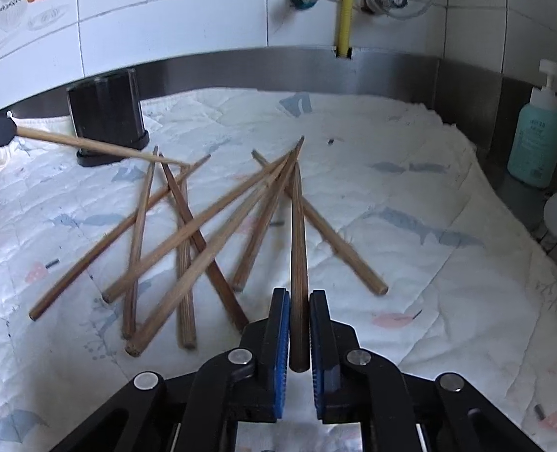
**depth from camera for point 380,162
A. 605 mm
B. 301 mm**
B

**What distance separates point 304,98 from the camera?
A. 426 mm
B. 204 mm**
A

**What's the distance to point 204,370 from the camera position?
A. 22 mm
B. 41 mm
C. 74 mm
D. 12 mm**
C

**hey which is further back, point 223,398 or point 184,59
A. point 223,398
B. point 184,59**
B

**So how far away from us is point 219,3 in this picture?
A. 377 mm
B. 1634 mm
C. 614 mm
D. 1002 mm**
A

**Checking: how far is point 523,72 from my camera right now?
A. 139 mm
B. 304 mm**
B

**Point 204,370 from point 380,162, distance?
A. 549 mm
B. 281 mm**
B

**Length of the straight line joining point 184,59 and point 304,98?
A. 136 mm
B. 295 mm
C. 200 mm
D. 93 mm**
C

